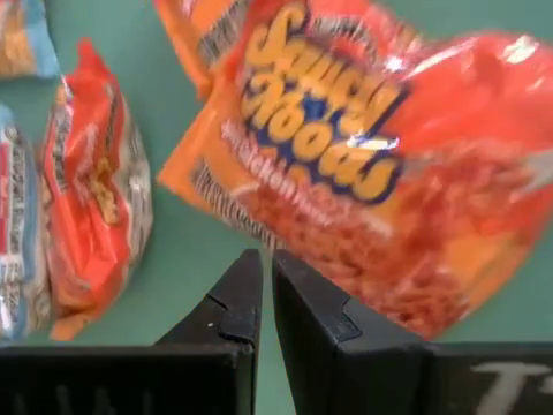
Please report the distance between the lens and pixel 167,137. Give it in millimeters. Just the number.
224
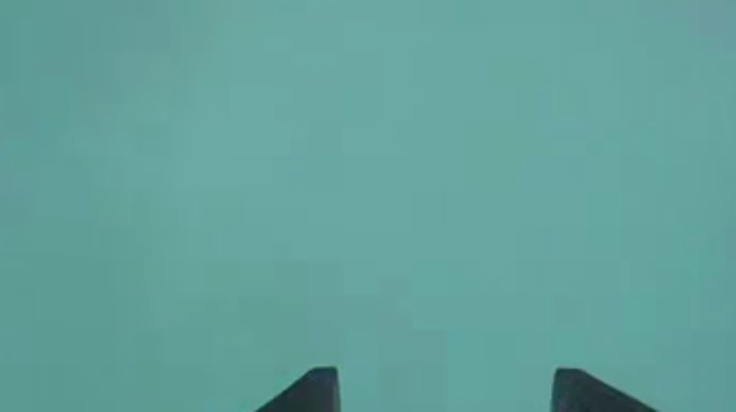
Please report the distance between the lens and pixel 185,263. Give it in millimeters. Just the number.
218
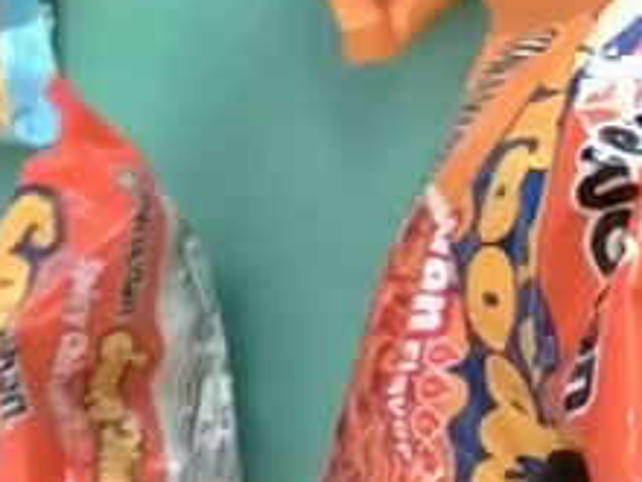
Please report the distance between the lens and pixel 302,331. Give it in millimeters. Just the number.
239
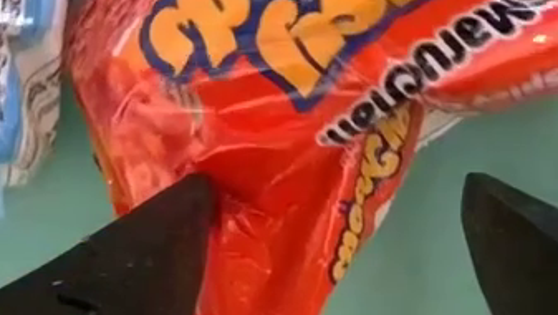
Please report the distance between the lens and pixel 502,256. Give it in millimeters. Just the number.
90
